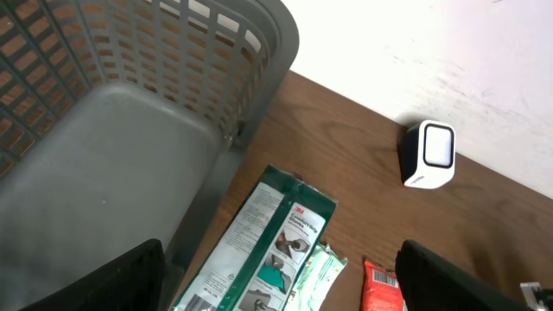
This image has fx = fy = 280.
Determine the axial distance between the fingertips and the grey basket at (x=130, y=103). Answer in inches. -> ~14.6 inches
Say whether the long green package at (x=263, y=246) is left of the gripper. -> Yep
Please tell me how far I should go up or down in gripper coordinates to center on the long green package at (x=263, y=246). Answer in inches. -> 9.4 inches down
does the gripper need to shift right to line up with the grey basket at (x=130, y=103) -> Nope
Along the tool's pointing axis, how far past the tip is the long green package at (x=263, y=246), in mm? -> ~251 millimetres
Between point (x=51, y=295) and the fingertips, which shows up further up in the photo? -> The fingertips
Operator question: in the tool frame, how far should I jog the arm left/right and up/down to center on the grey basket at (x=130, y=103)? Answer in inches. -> 9.5 inches left, 2.0 inches down
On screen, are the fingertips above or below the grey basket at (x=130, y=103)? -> Below
